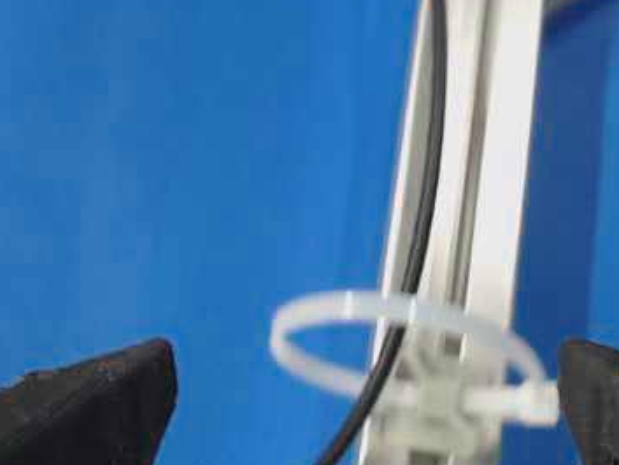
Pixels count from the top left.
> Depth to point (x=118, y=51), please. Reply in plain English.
About 29.7cm.
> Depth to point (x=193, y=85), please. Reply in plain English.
About 29.4cm.
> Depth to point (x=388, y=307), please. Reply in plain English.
About 18.6cm.
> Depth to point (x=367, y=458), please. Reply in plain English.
About 22.9cm.
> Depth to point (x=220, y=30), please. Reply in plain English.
About 30.0cm.
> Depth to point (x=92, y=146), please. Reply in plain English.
About 28.6cm.
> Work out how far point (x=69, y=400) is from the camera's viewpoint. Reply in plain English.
About 12.2cm from the camera.
